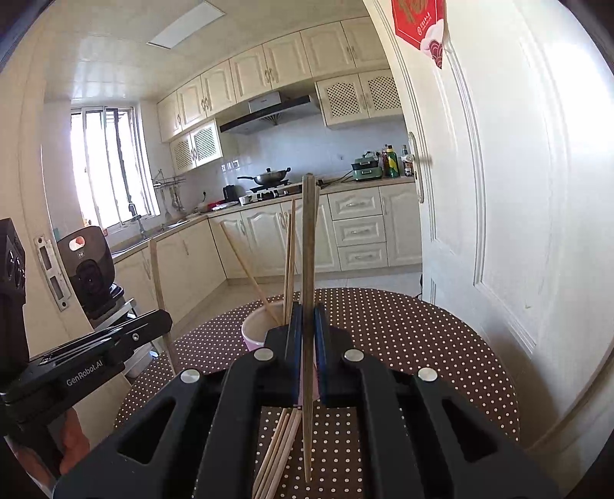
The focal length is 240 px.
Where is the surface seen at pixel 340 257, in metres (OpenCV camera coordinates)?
(0.279, 0.058, 1.940)

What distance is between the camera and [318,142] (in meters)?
2.128

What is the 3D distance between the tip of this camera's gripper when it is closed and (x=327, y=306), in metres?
0.318

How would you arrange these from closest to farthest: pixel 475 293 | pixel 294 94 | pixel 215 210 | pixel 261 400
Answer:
pixel 261 400, pixel 475 293, pixel 294 94, pixel 215 210

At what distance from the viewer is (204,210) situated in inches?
99.59

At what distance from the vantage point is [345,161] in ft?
6.997

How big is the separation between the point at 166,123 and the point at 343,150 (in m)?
1.996

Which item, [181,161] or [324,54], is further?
[181,161]

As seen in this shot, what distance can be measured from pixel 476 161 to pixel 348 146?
1909 millimetres

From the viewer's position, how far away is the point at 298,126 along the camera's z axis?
83.00 inches

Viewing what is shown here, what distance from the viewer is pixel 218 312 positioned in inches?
73.83

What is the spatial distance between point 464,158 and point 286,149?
2.088 metres

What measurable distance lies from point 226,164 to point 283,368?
2737mm

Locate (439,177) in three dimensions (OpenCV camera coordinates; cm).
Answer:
(37.0, -20.4, 56.6)

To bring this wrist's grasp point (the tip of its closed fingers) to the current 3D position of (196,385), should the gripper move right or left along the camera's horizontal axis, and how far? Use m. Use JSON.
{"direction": "left", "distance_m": 0.035}

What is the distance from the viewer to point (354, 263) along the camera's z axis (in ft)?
6.330

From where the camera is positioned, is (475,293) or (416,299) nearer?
(416,299)

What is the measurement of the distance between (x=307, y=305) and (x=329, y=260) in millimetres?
1877

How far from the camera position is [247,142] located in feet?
7.572

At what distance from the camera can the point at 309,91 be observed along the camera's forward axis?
1.841 meters

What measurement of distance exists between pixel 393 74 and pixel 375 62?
1187 mm

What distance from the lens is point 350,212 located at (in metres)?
1.774

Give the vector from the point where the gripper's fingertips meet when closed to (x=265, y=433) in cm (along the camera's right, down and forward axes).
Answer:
(-4.7, 16.8, 7.4)

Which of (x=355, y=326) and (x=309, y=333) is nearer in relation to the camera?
(x=309, y=333)

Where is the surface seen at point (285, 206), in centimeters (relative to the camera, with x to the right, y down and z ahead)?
(-17.2, -35.6, 189.9)

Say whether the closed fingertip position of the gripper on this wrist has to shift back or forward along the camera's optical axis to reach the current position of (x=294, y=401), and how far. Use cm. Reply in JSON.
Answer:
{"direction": "back", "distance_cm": 6.5}

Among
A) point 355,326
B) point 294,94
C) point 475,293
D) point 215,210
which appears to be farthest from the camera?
point 215,210
